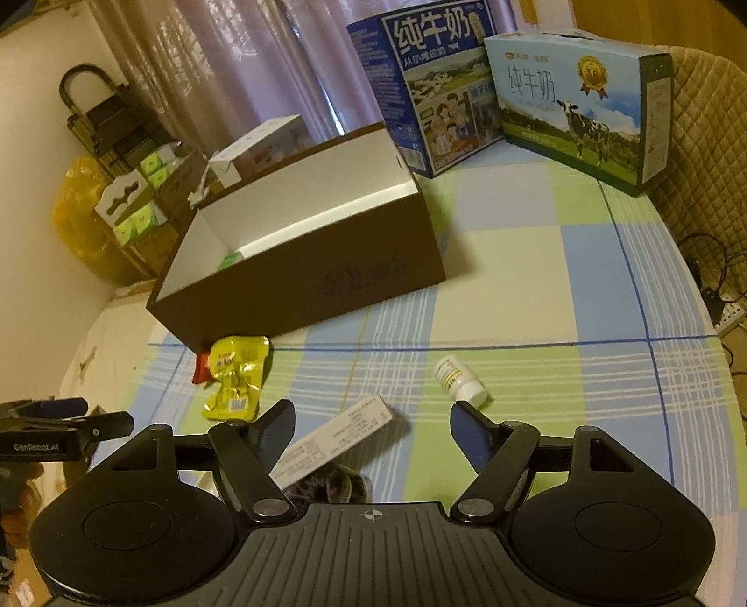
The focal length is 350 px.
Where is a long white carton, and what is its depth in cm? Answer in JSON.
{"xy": [336, 436], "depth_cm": 26.4}
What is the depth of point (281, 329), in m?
0.41
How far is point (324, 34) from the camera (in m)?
1.06
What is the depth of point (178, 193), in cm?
111.6
